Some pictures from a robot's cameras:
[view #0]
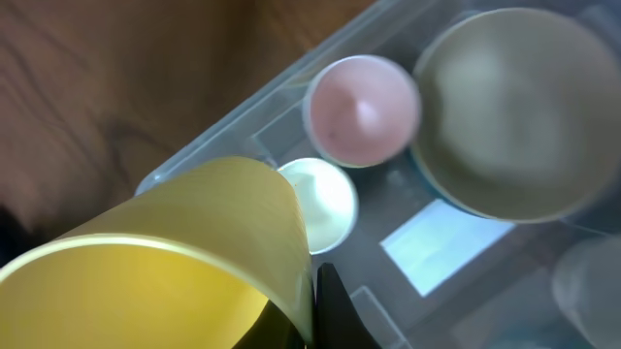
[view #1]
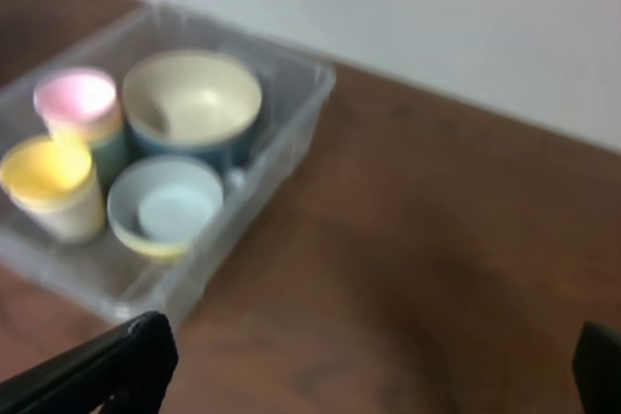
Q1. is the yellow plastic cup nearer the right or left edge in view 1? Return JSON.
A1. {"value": "left"}

